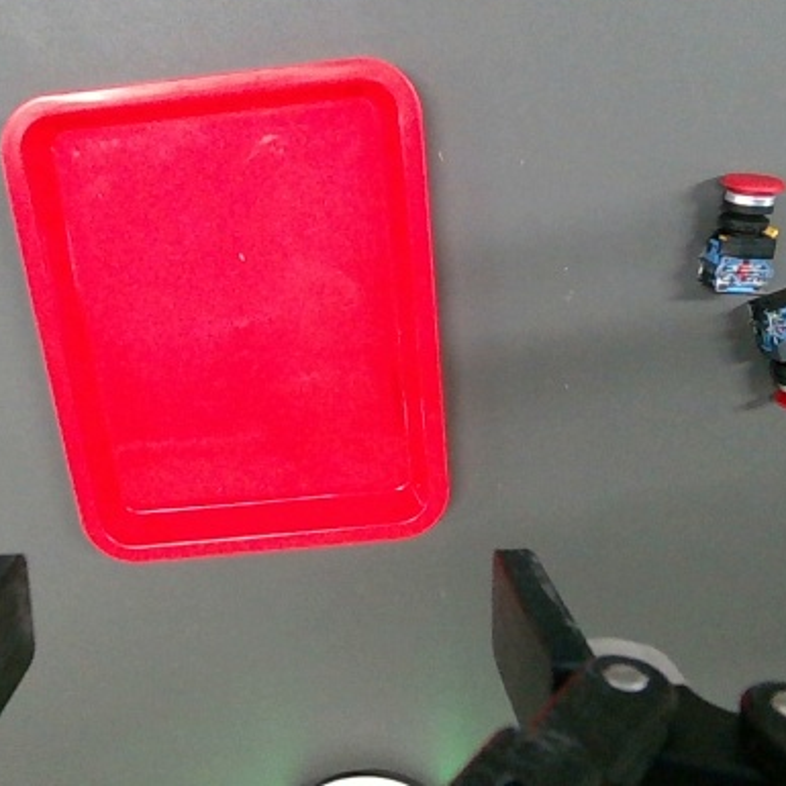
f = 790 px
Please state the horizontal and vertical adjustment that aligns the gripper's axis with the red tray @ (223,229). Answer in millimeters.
Left by 51 mm; up by 80 mm
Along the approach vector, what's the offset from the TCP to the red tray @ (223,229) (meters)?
Approx. 0.375 m
